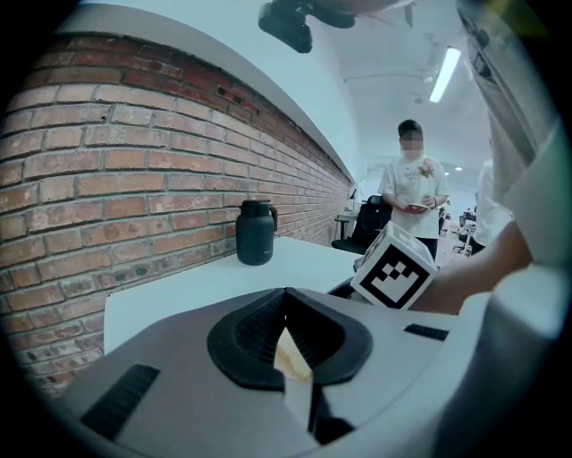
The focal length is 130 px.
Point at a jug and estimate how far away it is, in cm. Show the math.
Location: (256, 228)
Edges: (256, 200), (256, 265)
Size in the image = 265 − 200 = 65 px
Real size ≈ 21.2 cm
Distance = focal length × real size ÷ size in the image = 130 × 21.2 ÷ 65 = 42.4 cm
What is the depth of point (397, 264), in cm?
10.1
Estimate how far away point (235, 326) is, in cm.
5.8
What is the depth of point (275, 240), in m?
0.718
